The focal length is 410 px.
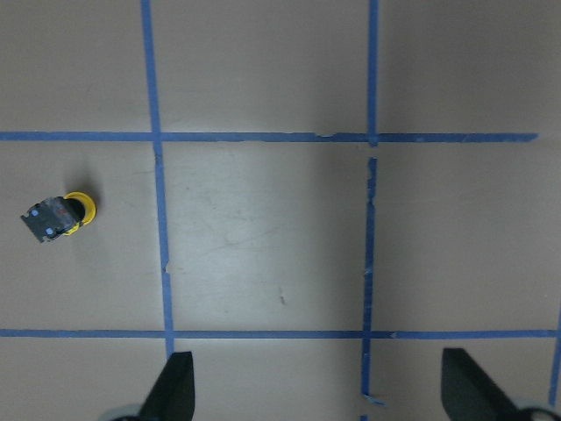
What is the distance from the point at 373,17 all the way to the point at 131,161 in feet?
1.009

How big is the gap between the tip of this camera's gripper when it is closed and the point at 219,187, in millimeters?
327

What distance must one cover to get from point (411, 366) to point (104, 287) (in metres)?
0.389

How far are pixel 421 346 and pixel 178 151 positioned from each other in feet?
1.231

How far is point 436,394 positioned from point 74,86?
56.6 centimetres

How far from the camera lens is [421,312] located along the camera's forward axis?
19.53 inches

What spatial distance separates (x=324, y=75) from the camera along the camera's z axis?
0.441 metres

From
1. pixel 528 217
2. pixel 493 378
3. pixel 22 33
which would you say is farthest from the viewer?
pixel 493 378

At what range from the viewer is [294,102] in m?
0.446

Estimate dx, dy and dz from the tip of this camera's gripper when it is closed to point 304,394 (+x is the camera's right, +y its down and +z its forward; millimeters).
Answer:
(15, 174, 356)

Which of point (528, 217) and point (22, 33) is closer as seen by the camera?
point (22, 33)

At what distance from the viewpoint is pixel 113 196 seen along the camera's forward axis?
0.465 meters

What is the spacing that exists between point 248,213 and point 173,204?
87mm

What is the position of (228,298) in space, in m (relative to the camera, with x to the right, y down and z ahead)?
(-0.066, 0.104, 0.491)

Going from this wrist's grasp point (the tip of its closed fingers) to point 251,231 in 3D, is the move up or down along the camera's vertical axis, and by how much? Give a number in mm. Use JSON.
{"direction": "up", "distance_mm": 35}

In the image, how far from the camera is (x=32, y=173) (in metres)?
0.459

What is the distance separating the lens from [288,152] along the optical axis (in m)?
0.457

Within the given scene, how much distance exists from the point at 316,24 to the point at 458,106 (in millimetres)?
180

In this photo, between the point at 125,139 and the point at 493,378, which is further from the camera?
the point at 493,378

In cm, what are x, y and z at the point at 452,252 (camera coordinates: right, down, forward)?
(20.1, 4.7, 48.1)

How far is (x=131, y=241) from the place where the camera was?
1.561 feet

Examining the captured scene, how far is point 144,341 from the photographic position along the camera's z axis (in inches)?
19.71

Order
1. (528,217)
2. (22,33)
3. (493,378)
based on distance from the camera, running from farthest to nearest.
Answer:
1. (493,378)
2. (528,217)
3. (22,33)

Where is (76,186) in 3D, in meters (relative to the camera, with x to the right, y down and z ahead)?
(-0.234, -0.029, 0.462)

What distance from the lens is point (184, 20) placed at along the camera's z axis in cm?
42.9

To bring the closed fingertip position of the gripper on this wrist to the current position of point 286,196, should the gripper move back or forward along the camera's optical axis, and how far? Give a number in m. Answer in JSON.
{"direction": "forward", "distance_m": 0.306}

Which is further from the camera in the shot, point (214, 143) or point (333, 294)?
point (333, 294)
